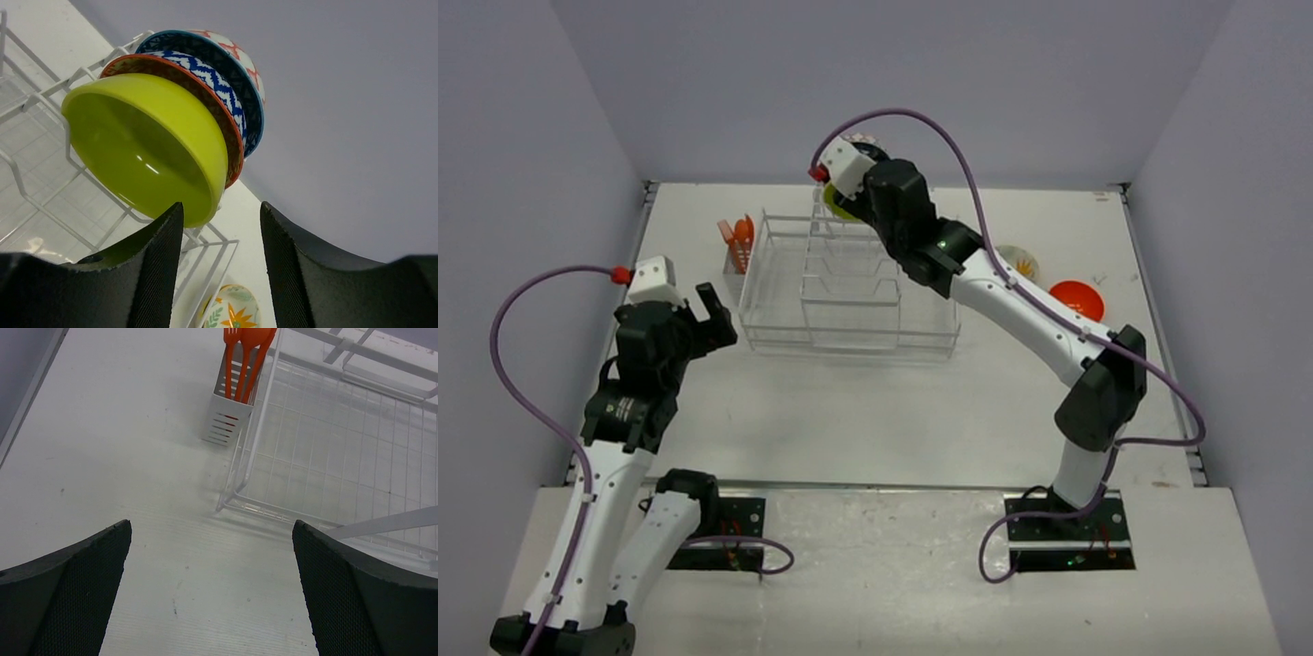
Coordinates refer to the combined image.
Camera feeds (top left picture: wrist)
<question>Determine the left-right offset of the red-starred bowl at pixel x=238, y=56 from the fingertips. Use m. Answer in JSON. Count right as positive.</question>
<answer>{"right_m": 0.011}</answer>
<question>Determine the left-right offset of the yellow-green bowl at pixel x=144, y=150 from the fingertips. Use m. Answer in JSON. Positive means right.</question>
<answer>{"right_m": -0.062}</answer>
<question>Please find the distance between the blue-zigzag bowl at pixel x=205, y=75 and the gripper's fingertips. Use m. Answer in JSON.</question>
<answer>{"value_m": 0.073}</answer>
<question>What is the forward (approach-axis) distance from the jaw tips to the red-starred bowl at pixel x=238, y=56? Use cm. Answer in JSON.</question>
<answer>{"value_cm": 8.9}</answer>
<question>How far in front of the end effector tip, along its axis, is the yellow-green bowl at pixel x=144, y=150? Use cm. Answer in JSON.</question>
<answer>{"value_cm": 6.5}</answer>
